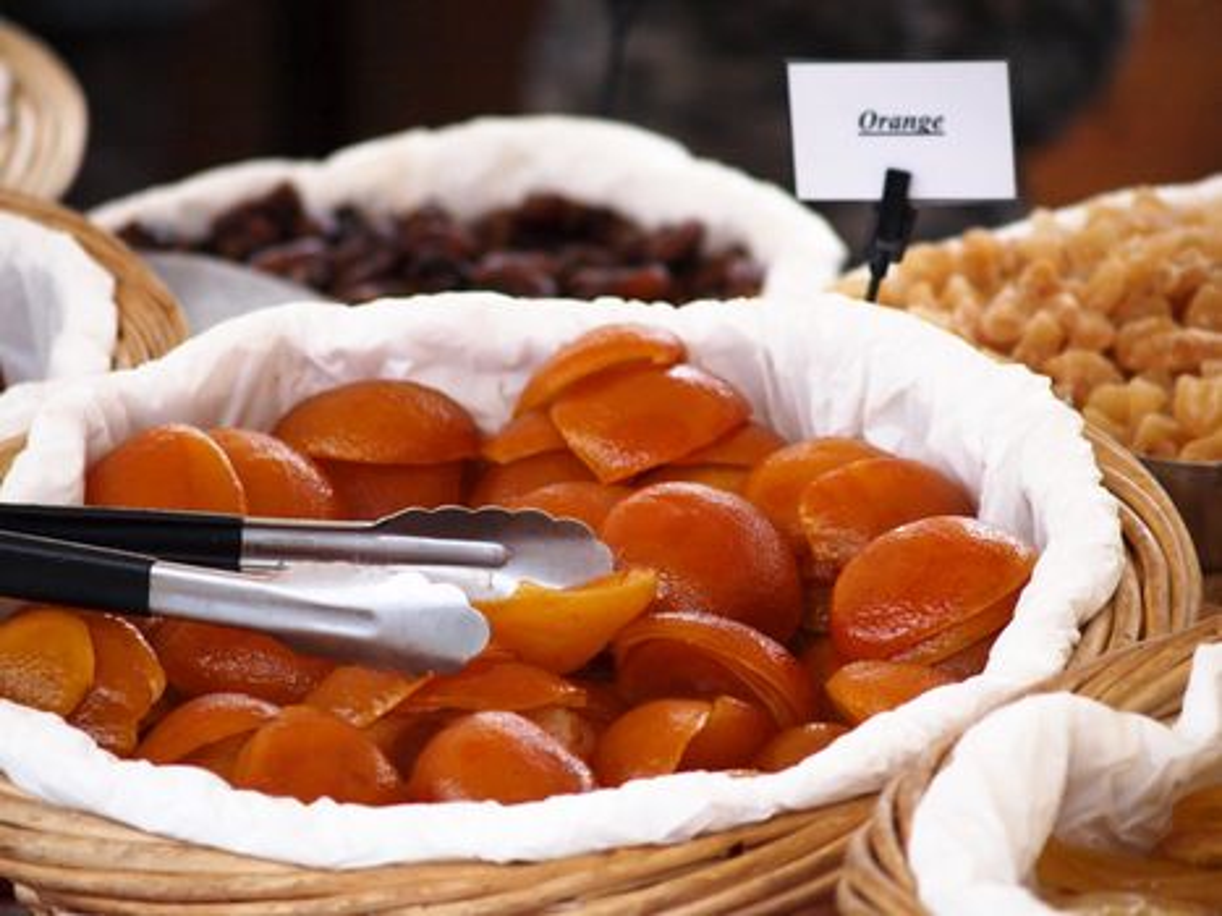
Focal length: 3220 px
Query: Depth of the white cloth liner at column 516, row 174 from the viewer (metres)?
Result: 1.76 m
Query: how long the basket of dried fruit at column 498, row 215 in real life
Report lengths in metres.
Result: 0.38 m
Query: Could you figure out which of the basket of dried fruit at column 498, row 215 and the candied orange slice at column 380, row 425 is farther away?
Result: The basket of dried fruit
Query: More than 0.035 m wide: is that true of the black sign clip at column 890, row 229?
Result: No
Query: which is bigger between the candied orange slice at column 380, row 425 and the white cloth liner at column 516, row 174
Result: The white cloth liner
